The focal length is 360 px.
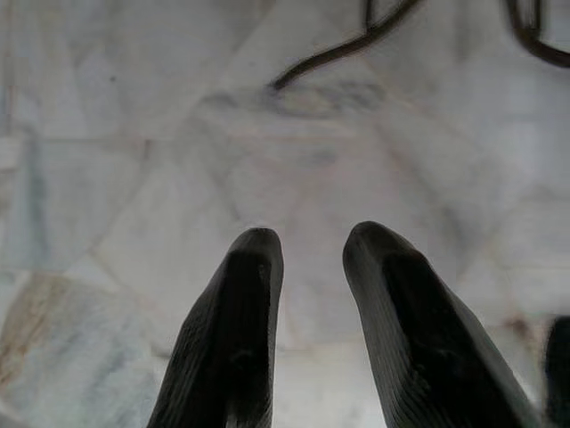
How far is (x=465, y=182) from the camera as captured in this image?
2.178 ft

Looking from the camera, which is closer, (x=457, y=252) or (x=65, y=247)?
(x=457, y=252)

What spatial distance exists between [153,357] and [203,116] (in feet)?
1.69

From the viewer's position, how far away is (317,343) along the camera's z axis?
65.0 cm

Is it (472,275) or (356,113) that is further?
(356,113)

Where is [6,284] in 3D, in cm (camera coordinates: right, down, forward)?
(-66.0, 16.9, 84.3)

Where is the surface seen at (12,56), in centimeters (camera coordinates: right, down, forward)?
(-69.9, -39.6, 91.6)

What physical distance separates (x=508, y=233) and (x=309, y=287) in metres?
0.36

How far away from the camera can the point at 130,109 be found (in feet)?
2.73

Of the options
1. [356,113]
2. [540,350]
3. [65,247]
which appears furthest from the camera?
[65,247]

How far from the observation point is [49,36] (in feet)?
2.95

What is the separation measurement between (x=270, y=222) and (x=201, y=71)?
1.261ft

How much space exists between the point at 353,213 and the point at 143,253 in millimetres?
461

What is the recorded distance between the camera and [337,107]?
29.45 inches

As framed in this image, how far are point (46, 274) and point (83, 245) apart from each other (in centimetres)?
11.1

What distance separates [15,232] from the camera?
856 mm

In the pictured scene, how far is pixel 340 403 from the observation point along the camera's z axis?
2.059 ft

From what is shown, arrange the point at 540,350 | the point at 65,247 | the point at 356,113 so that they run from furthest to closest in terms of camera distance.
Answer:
1. the point at 65,247
2. the point at 356,113
3. the point at 540,350

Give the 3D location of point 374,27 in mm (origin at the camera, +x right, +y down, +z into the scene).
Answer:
(142, -306, 594)

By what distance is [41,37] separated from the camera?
90.4 cm

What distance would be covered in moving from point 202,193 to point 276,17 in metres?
0.43

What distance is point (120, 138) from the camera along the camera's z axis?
2.727 ft

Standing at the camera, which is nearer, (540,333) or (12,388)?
(540,333)
